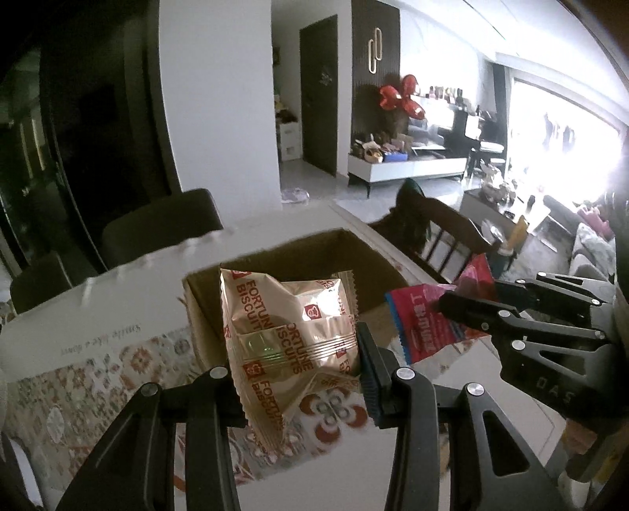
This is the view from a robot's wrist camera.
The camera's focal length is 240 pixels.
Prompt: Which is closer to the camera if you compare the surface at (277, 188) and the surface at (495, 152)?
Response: That would be the surface at (277, 188).

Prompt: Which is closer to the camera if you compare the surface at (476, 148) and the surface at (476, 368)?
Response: That would be the surface at (476, 368).

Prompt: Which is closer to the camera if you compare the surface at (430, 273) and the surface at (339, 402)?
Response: That would be the surface at (339, 402).

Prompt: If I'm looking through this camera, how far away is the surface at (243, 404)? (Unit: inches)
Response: 2.7 inches.

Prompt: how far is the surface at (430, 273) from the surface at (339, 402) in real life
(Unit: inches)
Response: Straight line: 19.4 inches.

